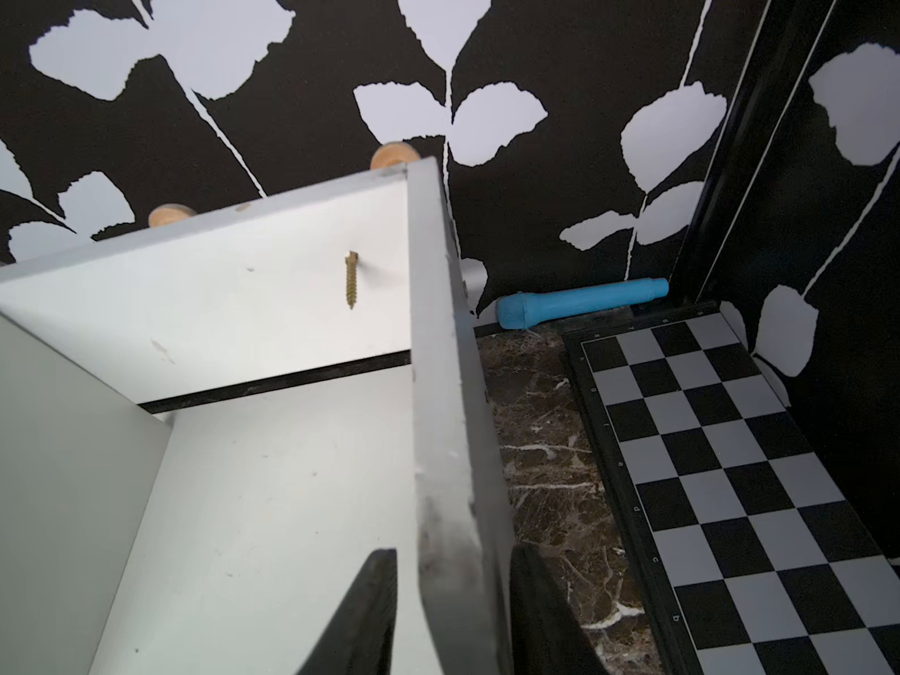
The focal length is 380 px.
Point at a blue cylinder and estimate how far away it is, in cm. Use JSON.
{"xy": [577, 304], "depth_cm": 51.4}
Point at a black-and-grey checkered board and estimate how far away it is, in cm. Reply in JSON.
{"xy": [731, 467], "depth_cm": 34.7}
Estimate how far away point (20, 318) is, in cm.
16.3
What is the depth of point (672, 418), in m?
0.382
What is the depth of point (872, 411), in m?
0.313
